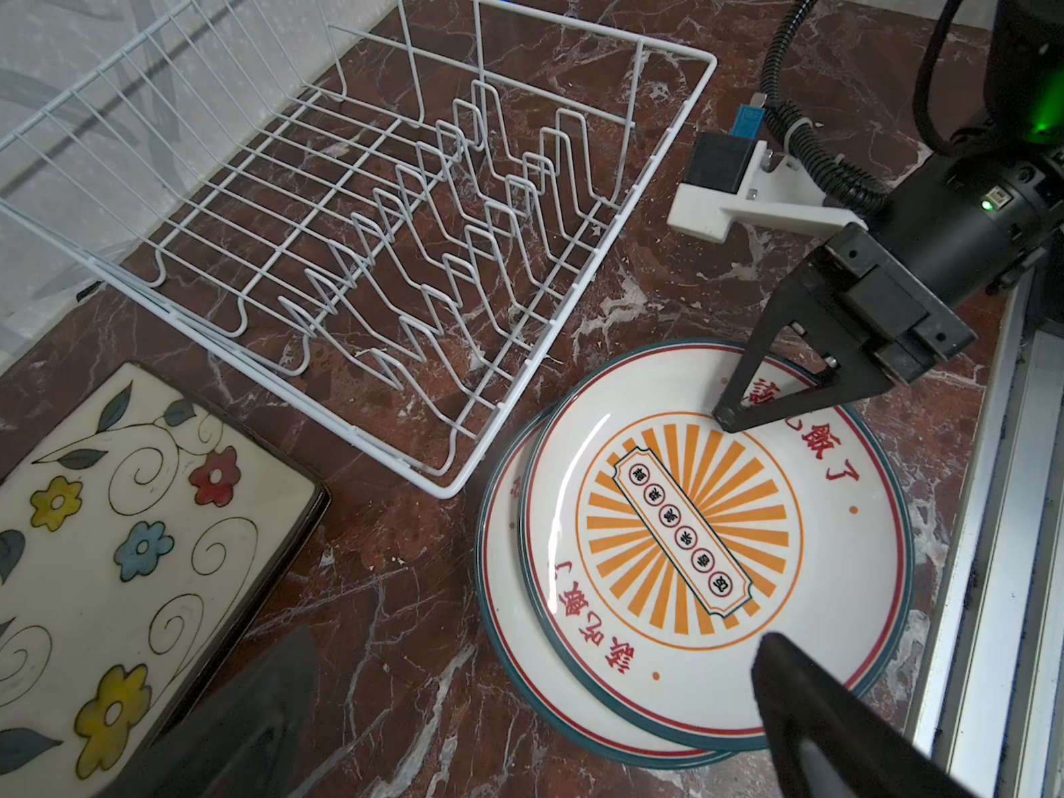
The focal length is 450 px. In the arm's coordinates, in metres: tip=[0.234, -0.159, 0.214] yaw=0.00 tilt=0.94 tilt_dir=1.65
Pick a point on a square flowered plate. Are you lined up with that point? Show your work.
Square flowered plate: pixel (66, 616)
Going straight down, the gripper lands at: (563, 653)
Error right in the picture ≈ -0.305 m
Error up in the picture ≈ 0.022 m
Picture right, in the arm's axes = (cos(yaw), sin(yaw)) = (cos(0.00), sin(0.00)) = (1.000, 0.000)
Picture up, in the arm's axes = (-sin(yaw), cos(yaw)) = (0.000, 1.000)
Move = error right · picture right + error up · picture up = -0.305 · (1.000, 0.000) + 0.022 · (0.000, 1.000) = (-0.305, 0.022) m
Goal = tip + move = (0.234, -0.159) + (-0.305, 0.022) = (-0.071, -0.137) m
Length of the move = √((-0.305)² + 0.022²) = 0.306 m
Lined up (within 0.02 m)? 0.306 ≥ 0.02, so no
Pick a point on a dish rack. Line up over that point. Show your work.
Dish rack: pixel (367, 225)
Going straight down, the gripper lands at: (563, 653)
Error right in the picture ≈ -0.173 m
Error up in the picture ≈ 0.340 m
Picture right, in the arm's axes = (cos(yaw), sin(yaw)) = (cos(0.00), sin(0.00)) = (1.000, 0.000)
Picture up, in the arm's axes = (-sin(yaw), cos(yaw)) = (0.000, 1.000)
Move = error right · picture right + error up · picture up = -0.173 · (1.000, 0.000) + 0.340 · (0.000, 1.000) = (-0.173, 0.340) m
Goal = tip + move = (0.234, -0.159) + (-0.173, 0.340) = (0.061, 0.181) m
Length of the move = √((-0.173)² + 0.340²) = 0.381 m
Lined up to begin with (within 0.02 m)? 0.381 ≥ 0.02, so no
